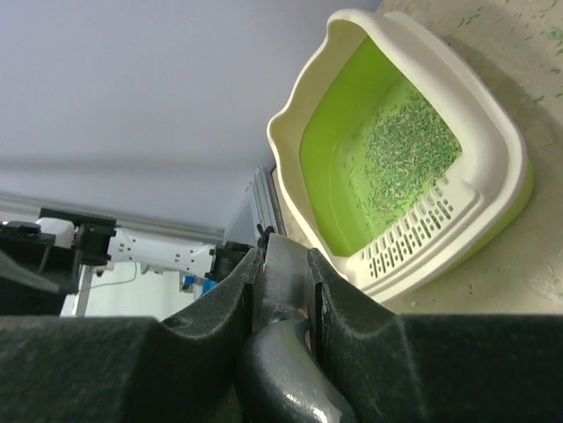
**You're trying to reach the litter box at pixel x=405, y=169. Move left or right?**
right

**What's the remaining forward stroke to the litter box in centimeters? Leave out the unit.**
27.8

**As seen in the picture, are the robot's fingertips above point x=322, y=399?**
yes

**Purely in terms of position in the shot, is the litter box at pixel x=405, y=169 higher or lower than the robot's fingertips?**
higher

